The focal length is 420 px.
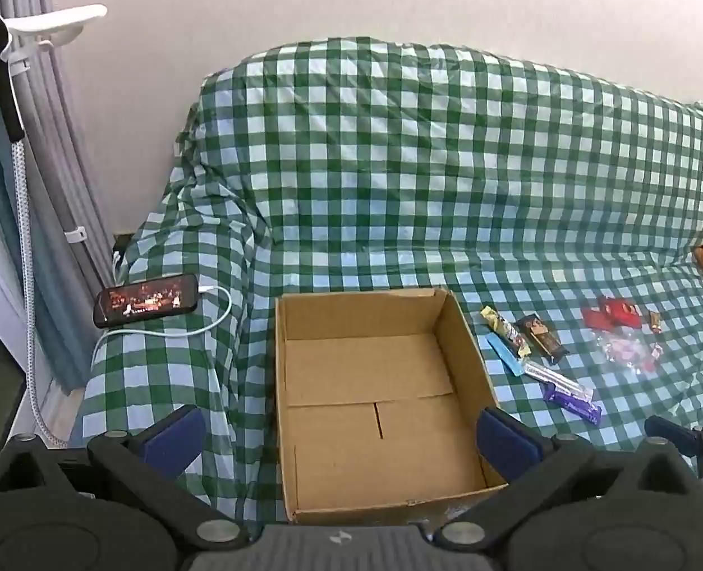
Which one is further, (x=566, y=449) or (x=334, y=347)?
(x=334, y=347)

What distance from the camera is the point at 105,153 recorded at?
942mm

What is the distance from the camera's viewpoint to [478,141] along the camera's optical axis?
2.642 ft

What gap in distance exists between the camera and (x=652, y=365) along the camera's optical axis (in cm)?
70.7

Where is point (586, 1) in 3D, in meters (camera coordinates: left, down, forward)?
(-0.569, -0.699, 0.718)

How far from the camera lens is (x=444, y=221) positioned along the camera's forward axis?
886 mm

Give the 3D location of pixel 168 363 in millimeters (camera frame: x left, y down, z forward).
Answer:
(237, 99, 497)

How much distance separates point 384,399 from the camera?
626 mm

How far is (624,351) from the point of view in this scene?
2.420ft

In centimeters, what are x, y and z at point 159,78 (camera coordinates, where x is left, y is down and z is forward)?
(45.2, -49.9, 83.3)

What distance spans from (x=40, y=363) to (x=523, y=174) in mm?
1361

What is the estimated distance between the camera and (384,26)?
0.79 meters

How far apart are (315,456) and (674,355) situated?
2.623ft

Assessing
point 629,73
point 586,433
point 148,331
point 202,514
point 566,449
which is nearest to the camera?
point 202,514

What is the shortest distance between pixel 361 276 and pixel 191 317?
1.329ft

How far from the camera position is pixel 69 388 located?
3.352 ft

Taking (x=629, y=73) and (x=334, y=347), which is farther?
(x=629, y=73)

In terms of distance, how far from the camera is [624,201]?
0.88 metres

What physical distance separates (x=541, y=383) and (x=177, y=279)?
2.114 feet

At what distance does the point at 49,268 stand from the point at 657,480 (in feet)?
3.41

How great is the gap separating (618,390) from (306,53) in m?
0.89

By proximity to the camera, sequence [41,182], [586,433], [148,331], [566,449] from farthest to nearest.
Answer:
[41,182], [586,433], [148,331], [566,449]

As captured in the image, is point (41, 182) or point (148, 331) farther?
point (41, 182)
